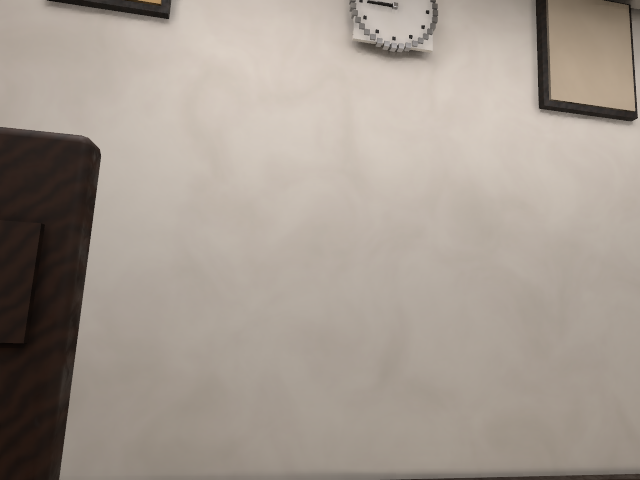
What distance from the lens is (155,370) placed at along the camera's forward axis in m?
1.67

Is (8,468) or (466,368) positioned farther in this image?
(466,368)

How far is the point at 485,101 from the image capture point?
6.890 feet

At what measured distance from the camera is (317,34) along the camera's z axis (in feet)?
6.52

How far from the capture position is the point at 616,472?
6.412ft

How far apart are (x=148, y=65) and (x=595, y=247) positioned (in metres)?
2.33

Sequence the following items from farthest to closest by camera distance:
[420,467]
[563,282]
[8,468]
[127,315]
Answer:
1. [563,282]
2. [420,467]
3. [127,315]
4. [8,468]

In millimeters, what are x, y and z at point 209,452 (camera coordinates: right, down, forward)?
(-446, 857, 1662)

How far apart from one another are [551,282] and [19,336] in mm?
2145

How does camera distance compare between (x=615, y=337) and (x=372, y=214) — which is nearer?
(x=372, y=214)

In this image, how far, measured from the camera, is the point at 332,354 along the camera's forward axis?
1.80 meters

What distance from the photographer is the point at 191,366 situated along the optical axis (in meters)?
1.69

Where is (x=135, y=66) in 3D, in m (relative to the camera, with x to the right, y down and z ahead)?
(-0.814, -0.765, 1.817)

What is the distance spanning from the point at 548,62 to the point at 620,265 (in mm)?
1111

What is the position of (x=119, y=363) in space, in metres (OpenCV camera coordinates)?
(-0.802, 0.494, 1.649)

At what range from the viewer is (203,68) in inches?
73.58

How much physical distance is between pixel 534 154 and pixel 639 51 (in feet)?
3.14

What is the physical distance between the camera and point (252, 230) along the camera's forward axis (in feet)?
5.94

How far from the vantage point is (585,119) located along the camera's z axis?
7.188 feet

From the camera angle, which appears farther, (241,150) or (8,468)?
(241,150)

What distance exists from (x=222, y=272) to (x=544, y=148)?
1727mm

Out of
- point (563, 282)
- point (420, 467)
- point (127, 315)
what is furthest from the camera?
point (563, 282)

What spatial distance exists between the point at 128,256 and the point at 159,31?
102.1 centimetres
